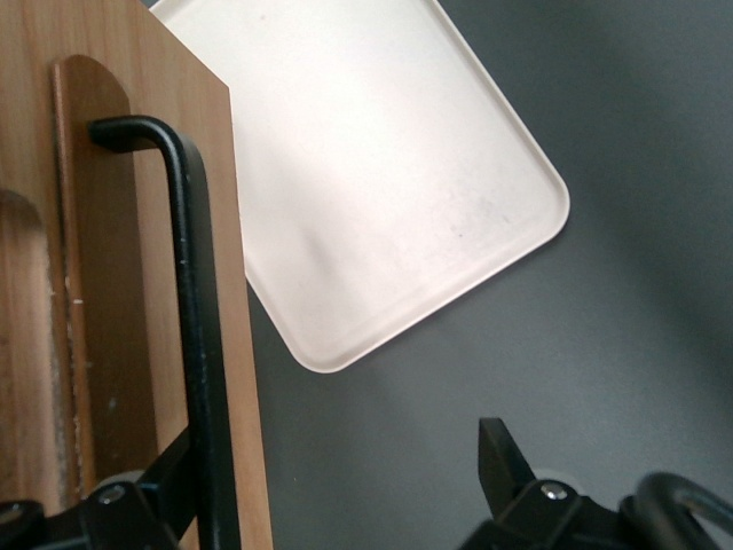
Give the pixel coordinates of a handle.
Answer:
x=192, y=288
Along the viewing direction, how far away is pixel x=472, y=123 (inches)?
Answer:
15.1
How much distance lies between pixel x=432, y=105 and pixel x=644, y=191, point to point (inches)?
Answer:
7.5
